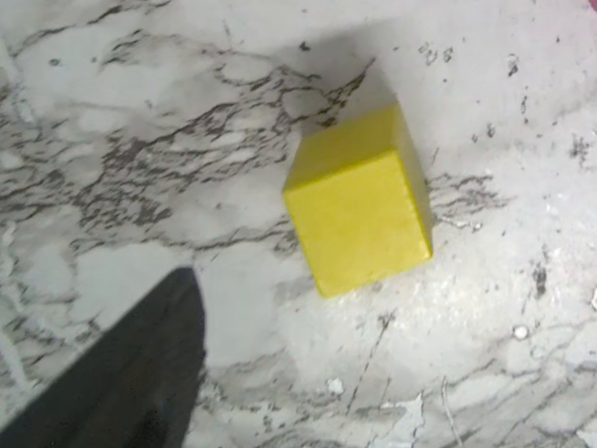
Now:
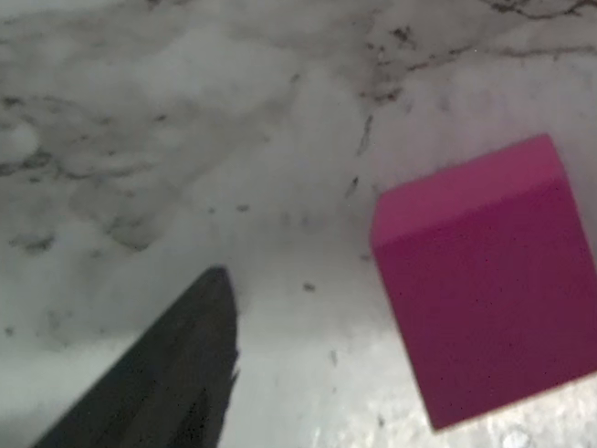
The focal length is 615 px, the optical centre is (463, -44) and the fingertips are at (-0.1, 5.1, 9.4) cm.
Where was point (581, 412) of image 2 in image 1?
out of view
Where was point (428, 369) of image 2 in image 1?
out of view
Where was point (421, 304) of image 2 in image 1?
out of view
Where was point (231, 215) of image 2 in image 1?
out of view
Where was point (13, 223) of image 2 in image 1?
out of view
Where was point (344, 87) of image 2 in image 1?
out of view
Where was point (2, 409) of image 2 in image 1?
[344, 21]
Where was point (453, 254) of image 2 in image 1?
out of view
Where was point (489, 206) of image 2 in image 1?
out of view
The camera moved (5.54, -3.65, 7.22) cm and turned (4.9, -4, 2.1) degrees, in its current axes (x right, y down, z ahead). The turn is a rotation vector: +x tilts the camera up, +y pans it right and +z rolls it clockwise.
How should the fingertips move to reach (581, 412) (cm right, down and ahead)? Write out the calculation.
Match in image 1: out of view, so can't triangulate
Depth ~ 10.6 cm
Right of the camera ~ 2.0 cm
Down from the camera ~ 7.4 cm
From the fingertips = (right, down, depth) - fingertips = (2.0, 7.4, 10.6) - (-0.1, 5.1, 9.4) = (2.1, 2.3, 1.2) cm
Is that point where the fingertips would close? no
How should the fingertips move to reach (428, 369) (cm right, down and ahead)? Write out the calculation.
Match in image 1: out of view, so can't triangulate
Depth ~ 8.8 cm
Right of the camera ~ -0.5 cm
Down from the camera ~ 5.5 cm
From the fingertips = (right, down, depth) - fingertips = (-0.5, 5.5, 8.8) - (-0.1, 5.1, 9.4) = (-0.4, 0.4, -0.6) cm
Is that point where the fingertips would close? yes
